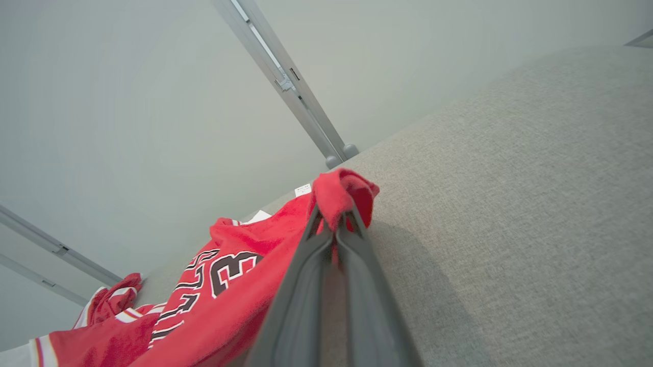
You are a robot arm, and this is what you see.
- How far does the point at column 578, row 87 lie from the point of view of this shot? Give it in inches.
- 10in
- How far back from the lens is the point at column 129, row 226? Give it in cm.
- 79cm
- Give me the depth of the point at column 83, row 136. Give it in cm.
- 62cm
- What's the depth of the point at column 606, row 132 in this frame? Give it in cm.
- 20cm
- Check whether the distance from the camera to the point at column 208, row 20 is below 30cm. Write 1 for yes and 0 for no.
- 0
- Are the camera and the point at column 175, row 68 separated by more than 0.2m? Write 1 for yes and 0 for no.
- 1
